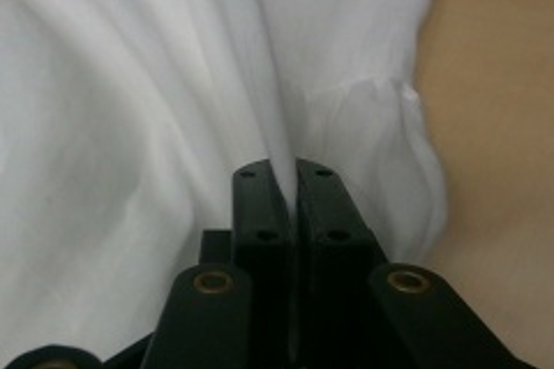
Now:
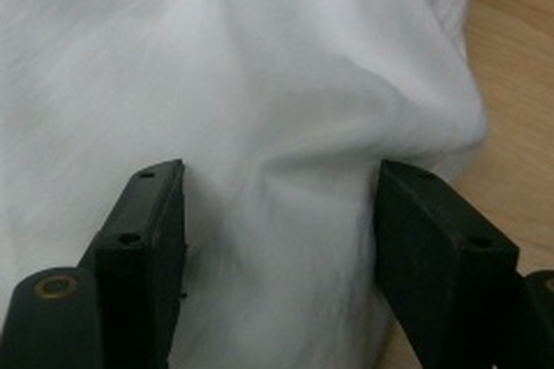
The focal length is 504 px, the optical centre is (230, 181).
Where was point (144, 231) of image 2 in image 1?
on the gripper
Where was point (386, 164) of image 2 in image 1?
on the gripper
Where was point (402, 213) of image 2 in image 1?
on the gripper
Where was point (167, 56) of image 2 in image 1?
out of view
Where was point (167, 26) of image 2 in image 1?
out of view
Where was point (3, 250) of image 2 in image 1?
out of view
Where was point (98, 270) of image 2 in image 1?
on the gripper
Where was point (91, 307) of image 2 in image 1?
on the gripper
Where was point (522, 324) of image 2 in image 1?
on the gripper
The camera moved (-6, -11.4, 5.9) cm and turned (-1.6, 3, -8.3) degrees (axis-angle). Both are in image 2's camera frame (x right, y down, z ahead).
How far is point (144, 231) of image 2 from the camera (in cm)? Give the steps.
In image 1: it moves with the camera, so can't triangulate
Estimated depth ≈ 7.3 cm
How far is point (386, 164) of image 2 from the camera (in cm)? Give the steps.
In image 1: it moves with the camera, so can't triangulate
Estimated depth ≈ 9.4 cm
